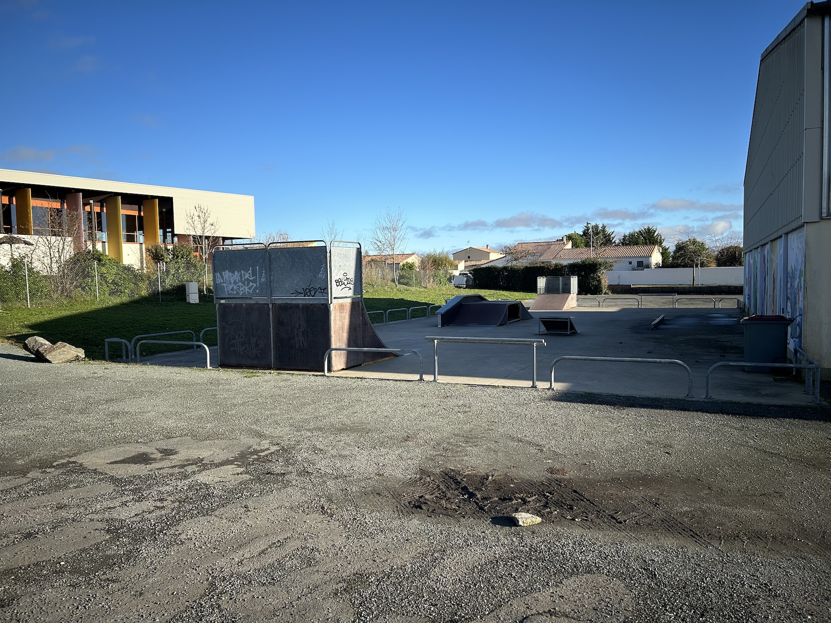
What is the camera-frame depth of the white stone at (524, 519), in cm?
423.4
